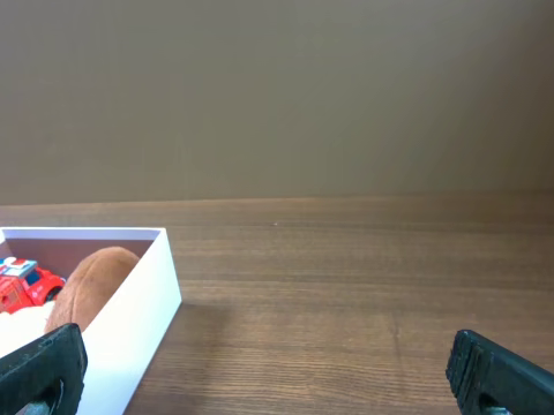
[request] sideways offset the brown plush toy vs gripper
Give it in centimeters. Roughly is fine. Answer in JSON. Count left as positive.
[reply] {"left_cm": 15}
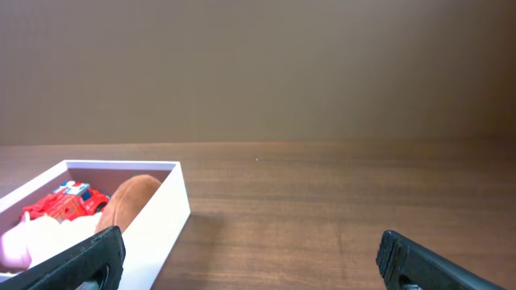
[request] sideways offset the brown plush toy vs gripper
Give it in centimeters. Roughly is fine. Answer in JSON. Positive means left.
[reply] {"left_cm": 15}
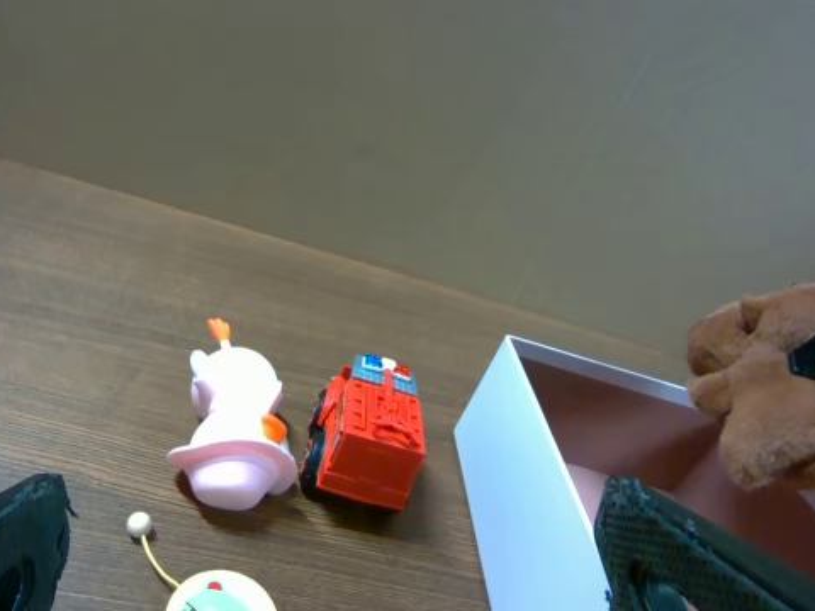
[request] sideways offset the brown plush toy vs gripper
Give it in centimeters. Roughly is fine. Answer in JSON. Positive means left.
[reply] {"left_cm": -23}
